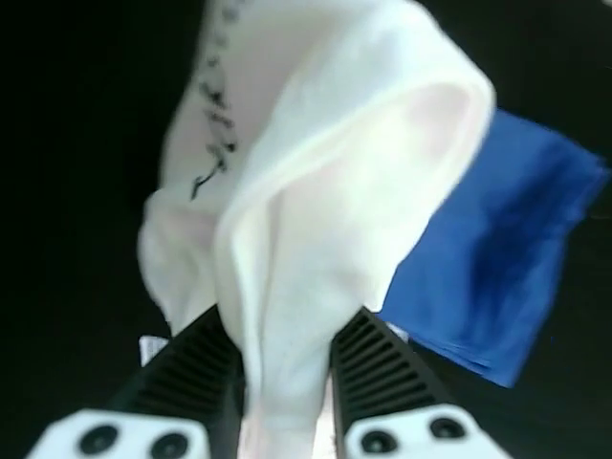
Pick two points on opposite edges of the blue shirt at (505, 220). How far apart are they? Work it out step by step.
Physical size ≈ 16.4 cm
Endpoints: (442, 355), (549, 129)
Size in the image = sqrt((549 - 442)^2 + (355 - 129)^2) = 250 px
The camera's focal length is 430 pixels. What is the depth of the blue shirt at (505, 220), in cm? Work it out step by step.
Depth = focal length * physical size / size in the image = 430 * 16.4 / 250 = 28.2 cm
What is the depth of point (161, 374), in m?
0.091
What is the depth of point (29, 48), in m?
0.235
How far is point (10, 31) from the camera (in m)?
0.233
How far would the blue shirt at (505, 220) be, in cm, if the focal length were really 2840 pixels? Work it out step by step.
Depth = focal length * physical size / size in the image = 2840 * 16.4 / 250 = 186.3 cm
